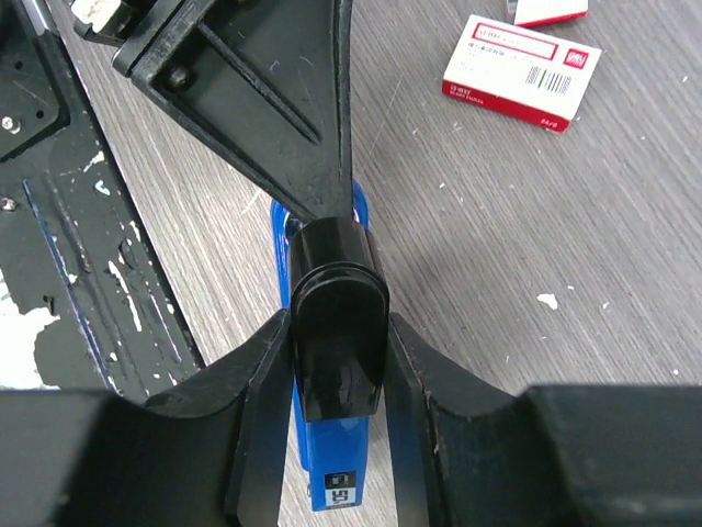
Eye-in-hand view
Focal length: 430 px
Report the longest visible dimension of the red-and-white cardboard box at (522, 74). Round it. My estimate is 7 centimeters.
